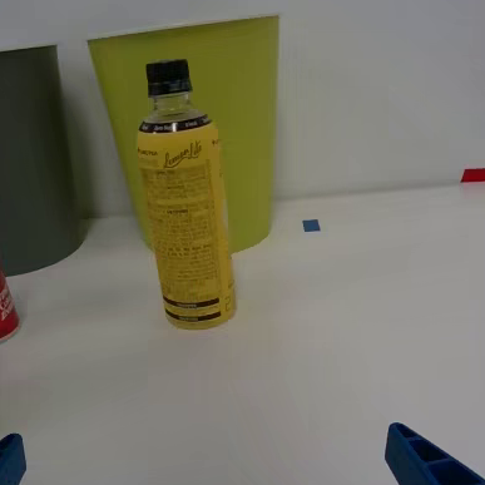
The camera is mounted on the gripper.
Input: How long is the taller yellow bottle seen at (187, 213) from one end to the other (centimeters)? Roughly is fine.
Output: I'd guess 19 centimeters.
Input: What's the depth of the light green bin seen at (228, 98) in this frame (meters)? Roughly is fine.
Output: Close to 0.46 meters.
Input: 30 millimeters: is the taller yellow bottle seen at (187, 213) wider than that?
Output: Yep.
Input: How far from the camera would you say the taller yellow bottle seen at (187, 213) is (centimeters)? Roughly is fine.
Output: That's 36 centimeters.
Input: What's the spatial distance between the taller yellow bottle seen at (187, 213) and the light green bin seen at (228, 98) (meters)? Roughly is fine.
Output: They're about 0.16 meters apart.
